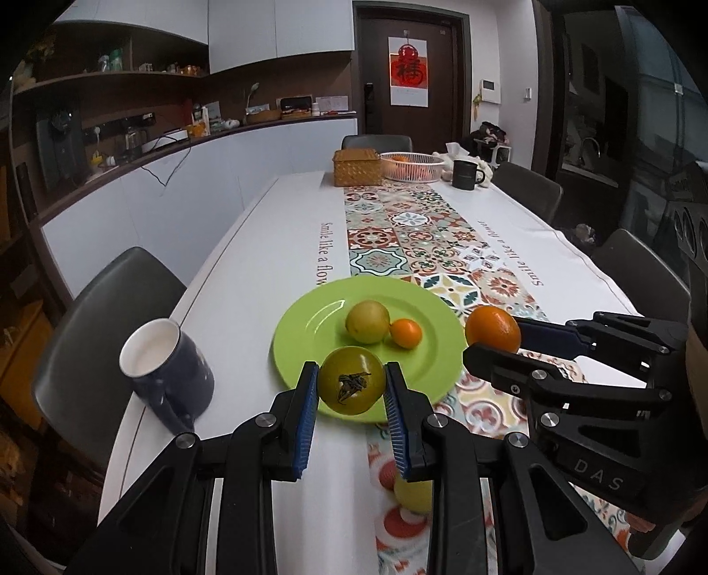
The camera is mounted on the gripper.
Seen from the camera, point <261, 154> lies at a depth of 1663 millimetres.
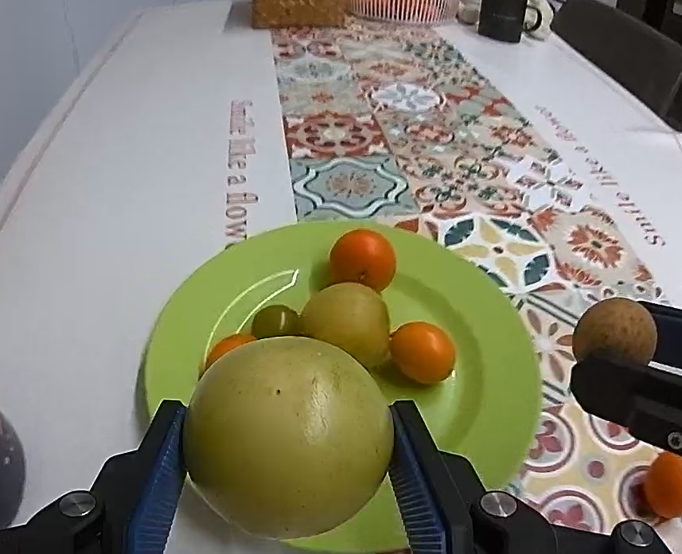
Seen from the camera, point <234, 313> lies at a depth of 289 millimetres.
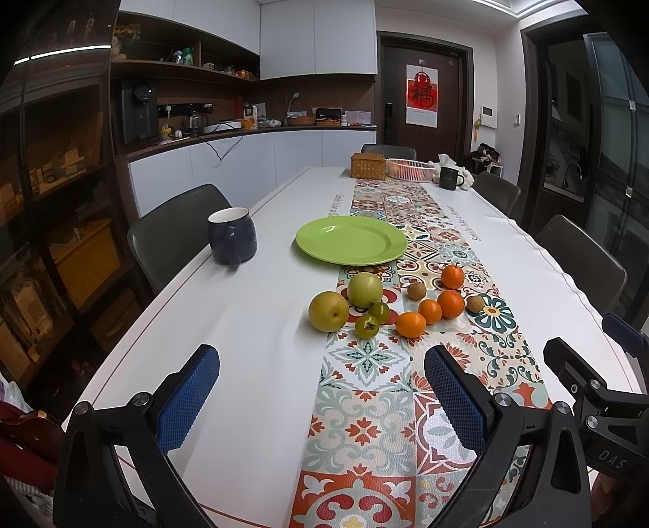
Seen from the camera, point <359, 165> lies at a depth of 1016 millimetres.
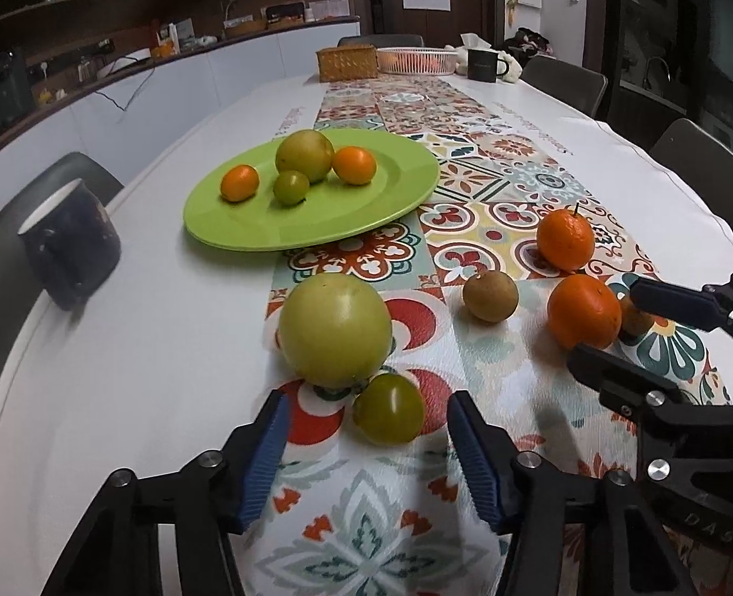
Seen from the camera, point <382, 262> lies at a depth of 200 millimetres.
